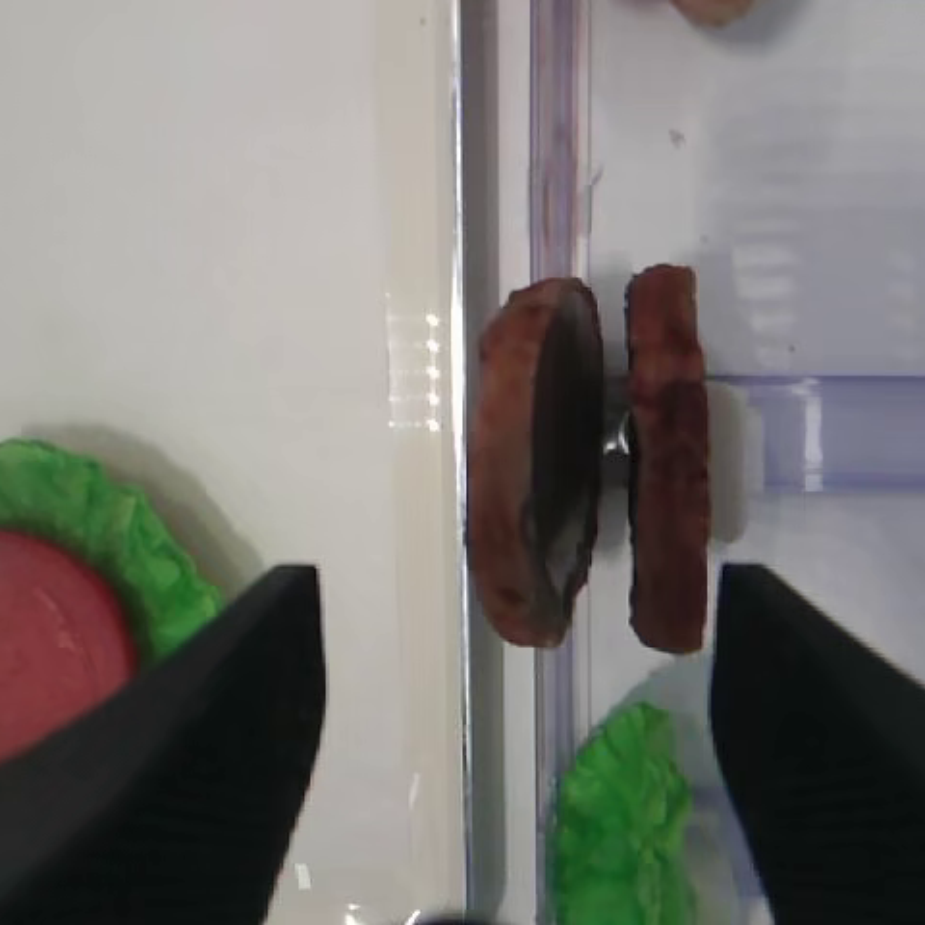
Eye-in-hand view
required lateral move for the red tomato slice at (16, 640): left
jaw tips to the red tomato slice at (16, 640) forward along the tool axis: 126 millimetres
Wrist-cam up/down from the gripper axis toward the red tomato slice at (16, 640): down
